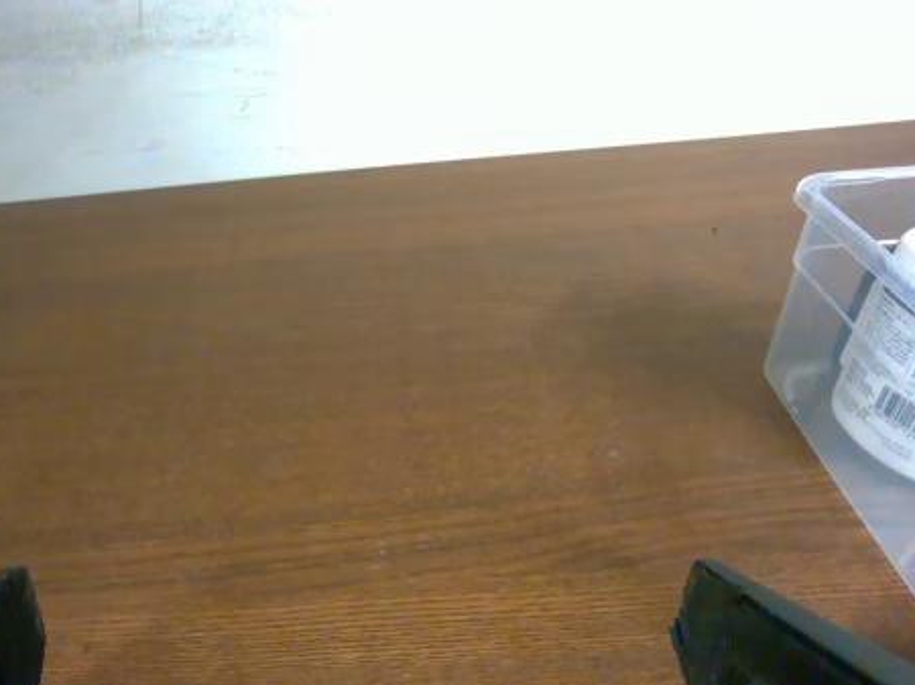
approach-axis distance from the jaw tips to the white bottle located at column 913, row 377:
0.14 meters.
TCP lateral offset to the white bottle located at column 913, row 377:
0.20 meters right.
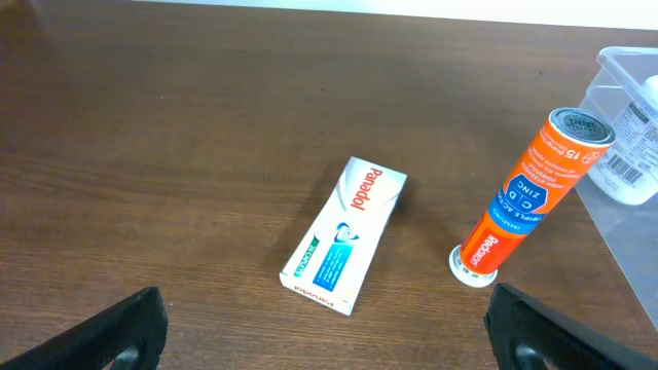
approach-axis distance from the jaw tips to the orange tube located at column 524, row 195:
0.08 meters.
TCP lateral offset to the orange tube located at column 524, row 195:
0.10 meters right.
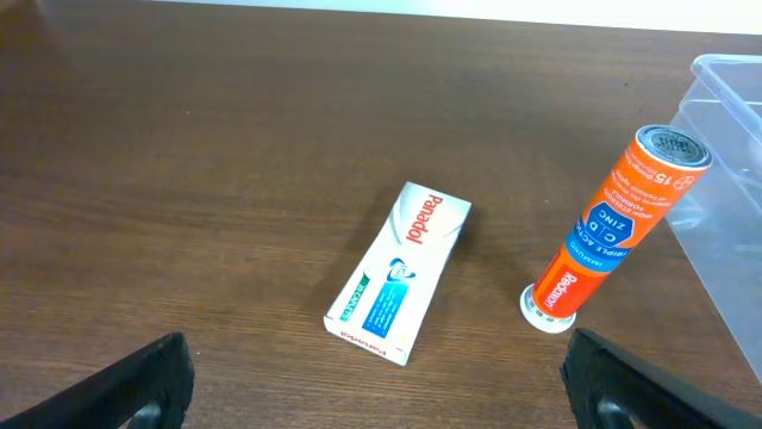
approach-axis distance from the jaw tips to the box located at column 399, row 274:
0.12 meters.
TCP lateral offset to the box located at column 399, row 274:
0.01 meters right.
